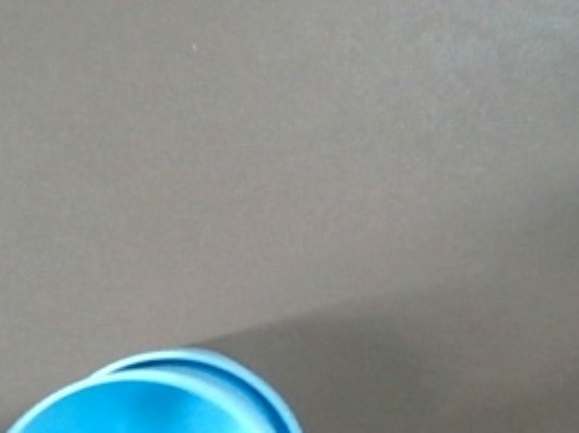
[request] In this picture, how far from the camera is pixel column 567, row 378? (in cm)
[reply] Pixel column 567, row 378 sits about 30.8cm away.
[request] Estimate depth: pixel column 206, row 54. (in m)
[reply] Maybe 0.303m.
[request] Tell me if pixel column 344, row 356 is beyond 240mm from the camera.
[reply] yes
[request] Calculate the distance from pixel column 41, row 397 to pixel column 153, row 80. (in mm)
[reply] It comes to 120mm.
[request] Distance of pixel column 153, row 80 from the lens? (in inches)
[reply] 11.9in, roughly.
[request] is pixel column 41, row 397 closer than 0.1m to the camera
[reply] no
